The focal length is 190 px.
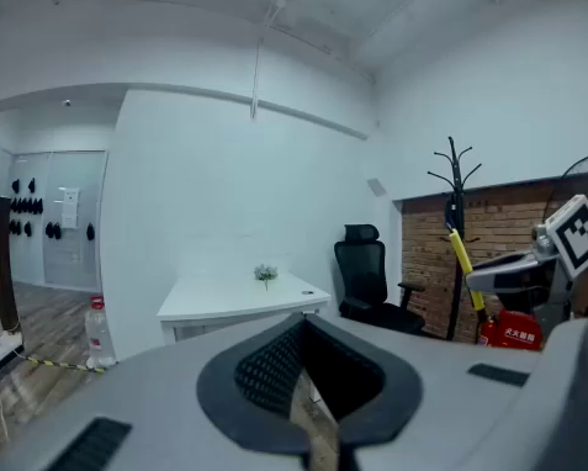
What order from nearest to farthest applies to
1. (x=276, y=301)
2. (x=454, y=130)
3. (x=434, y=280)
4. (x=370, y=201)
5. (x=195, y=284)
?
(x=276, y=301) → (x=195, y=284) → (x=454, y=130) → (x=434, y=280) → (x=370, y=201)

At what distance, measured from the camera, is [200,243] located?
124.2 centimetres

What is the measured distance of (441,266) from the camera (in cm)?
146.2

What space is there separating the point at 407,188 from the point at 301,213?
1107 millimetres

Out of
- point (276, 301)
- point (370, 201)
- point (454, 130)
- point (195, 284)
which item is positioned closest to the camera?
point (276, 301)

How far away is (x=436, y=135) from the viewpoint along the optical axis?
1.305m

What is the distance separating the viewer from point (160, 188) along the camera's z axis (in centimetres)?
111.9

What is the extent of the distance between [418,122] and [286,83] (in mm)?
1362

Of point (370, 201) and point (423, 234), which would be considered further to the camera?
point (370, 201)

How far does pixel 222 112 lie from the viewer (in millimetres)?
1260

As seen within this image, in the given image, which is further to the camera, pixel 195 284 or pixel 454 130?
pixel 454 130

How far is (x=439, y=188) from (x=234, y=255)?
181.9 centimetres

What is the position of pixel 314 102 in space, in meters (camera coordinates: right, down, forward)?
(0.192, -1.283, 1.543)

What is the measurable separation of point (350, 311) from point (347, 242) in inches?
22.71

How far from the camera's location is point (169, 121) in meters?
1.104

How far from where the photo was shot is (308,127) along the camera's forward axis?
1.581 m

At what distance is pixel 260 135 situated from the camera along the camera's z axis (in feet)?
4.586

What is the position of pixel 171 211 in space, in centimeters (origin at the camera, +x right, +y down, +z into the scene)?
(-84.2, -15.4, 115.9)

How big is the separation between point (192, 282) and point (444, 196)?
7.156 feet

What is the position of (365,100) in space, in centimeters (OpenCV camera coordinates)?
(85.5, -163.1, 183.0)

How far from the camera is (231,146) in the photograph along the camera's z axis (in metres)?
1.307

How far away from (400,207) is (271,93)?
1749mm

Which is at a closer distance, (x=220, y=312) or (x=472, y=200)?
(x=220, y=312)
